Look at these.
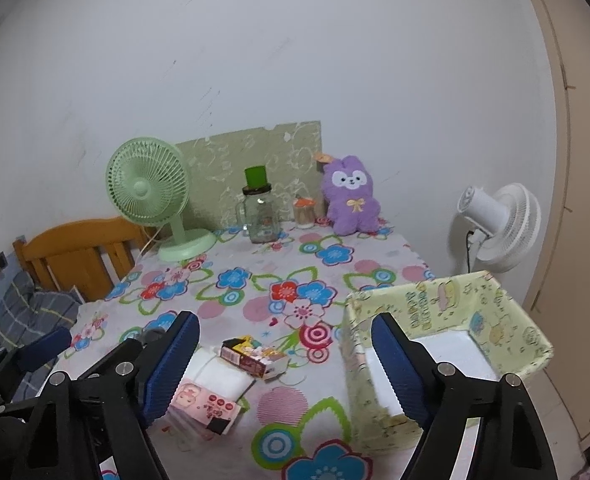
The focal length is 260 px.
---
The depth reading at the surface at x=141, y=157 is 46 centimetres.
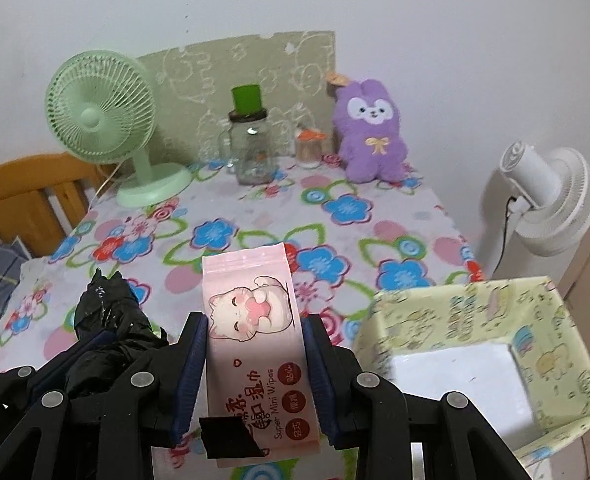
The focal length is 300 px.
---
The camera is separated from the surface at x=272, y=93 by 60 centimetres.
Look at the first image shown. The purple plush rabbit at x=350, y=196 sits 62 centimetres from the camera.
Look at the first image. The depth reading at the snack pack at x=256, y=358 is 27 centimetres.
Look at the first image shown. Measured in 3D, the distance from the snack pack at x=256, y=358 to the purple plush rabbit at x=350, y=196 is 46 centimetres.
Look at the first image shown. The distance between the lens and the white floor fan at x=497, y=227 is 59 centimetres.
